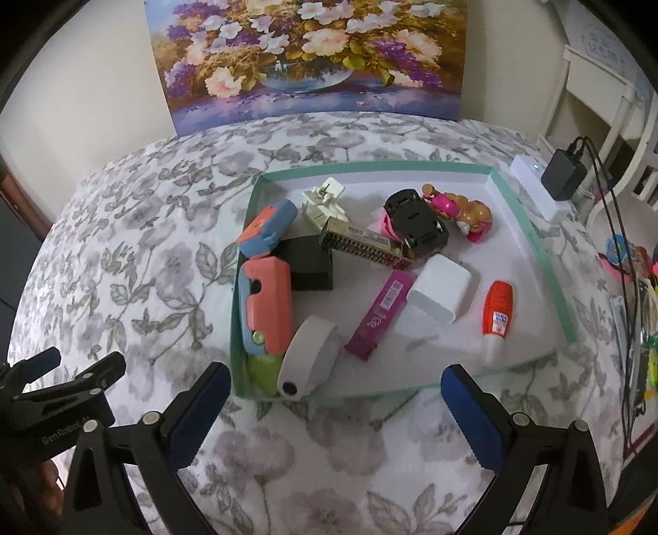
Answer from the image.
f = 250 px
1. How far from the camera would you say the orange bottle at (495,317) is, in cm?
17.5 cm
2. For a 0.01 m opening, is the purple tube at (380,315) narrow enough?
no
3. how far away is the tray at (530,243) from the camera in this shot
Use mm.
208 mm
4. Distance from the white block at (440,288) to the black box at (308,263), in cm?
10.4 cm
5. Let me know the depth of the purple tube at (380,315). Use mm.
192 mm
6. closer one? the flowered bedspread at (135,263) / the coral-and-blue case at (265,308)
the coral-and-blue case
